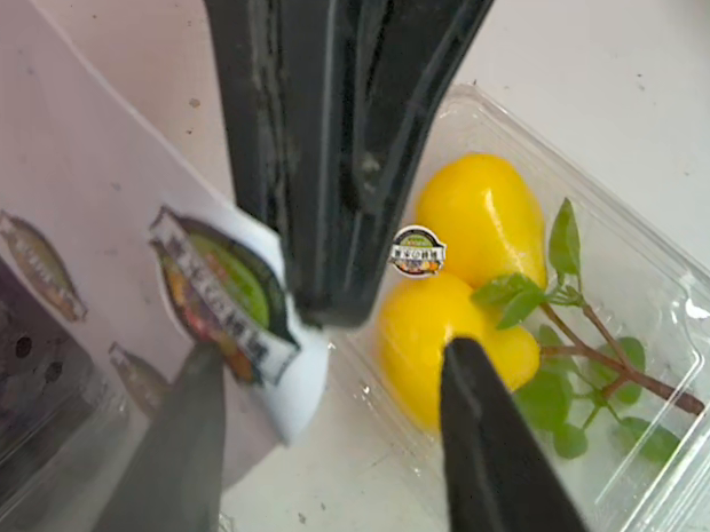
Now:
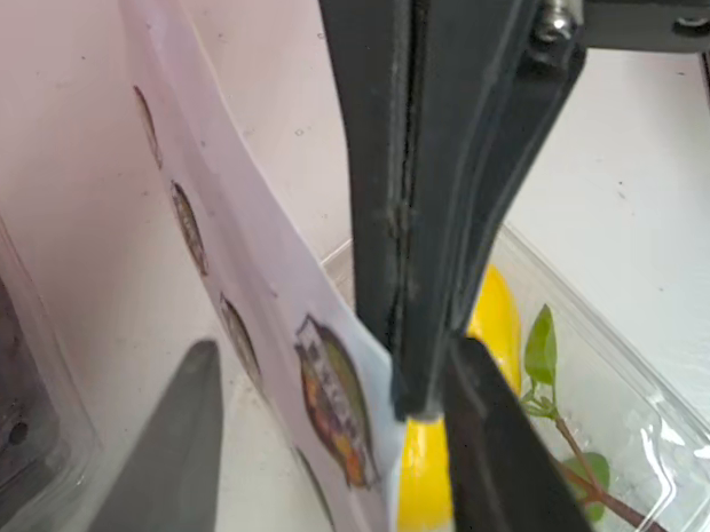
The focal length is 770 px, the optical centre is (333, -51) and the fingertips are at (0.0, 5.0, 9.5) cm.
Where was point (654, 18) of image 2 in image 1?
out of view
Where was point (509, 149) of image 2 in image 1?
[436, 17]
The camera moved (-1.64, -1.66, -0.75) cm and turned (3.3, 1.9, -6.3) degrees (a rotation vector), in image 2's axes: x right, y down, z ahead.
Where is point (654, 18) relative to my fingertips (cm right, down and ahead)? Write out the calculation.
Match in image 1: out of view, so can't triangulate
Depth ≈ 15.8 cm
Right of the camera = (x - centre x) × depth / focal length = (654 - 333) × 15.8 / 770 = 6.6 cm
Down from the camera = (y - centre y) × depth / focal length = (18 - (-51)) × 15.8 / 770 = 1.4 cm
Offset = (right, down, depth) - fingertips = (6.6, 1.4, 15.8) - (0.0, 5.0, 9.5) = (6.6, -3.6, 6.3) cm
Between the fingers? no
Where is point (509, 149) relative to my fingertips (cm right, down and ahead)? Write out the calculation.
Match in image 1: (436, 17)
Lens distortion: small, but non-square pixels can throw off triangulation
Depth ≈ 14.1 cm
Right of the camera ≈ 3.2 cm
Down from the camera ≈ 3.4 cm
Offset = (right, down, depth) - fingertips = (3.2, 3.4, 14.1) - (0.0, 5.0, 9.5) = (3.2, -1.6, 4.6) cm
Between the fingers? no
